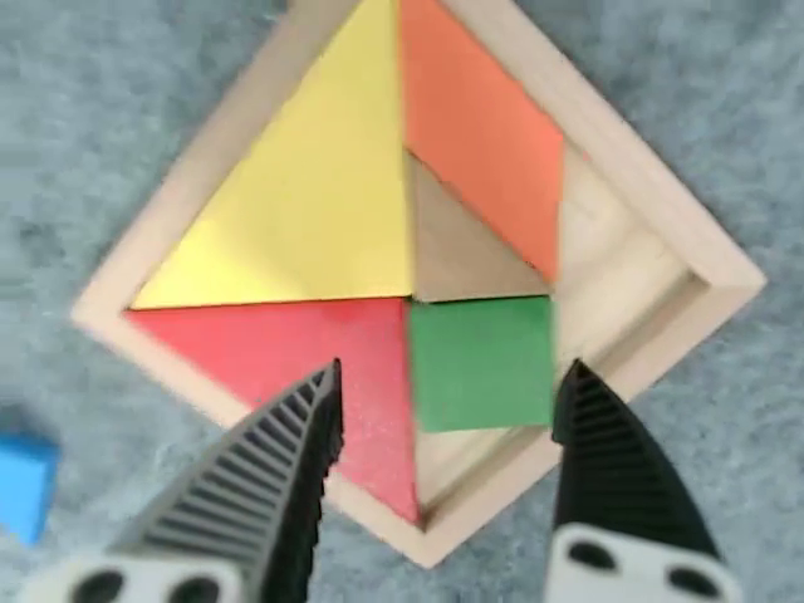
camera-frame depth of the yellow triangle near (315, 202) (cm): 13.6
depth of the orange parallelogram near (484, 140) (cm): 12.8
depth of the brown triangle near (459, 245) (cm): 13.7
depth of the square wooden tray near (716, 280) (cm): 13.4
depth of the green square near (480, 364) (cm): 14.8
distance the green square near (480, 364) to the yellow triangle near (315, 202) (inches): 2.3
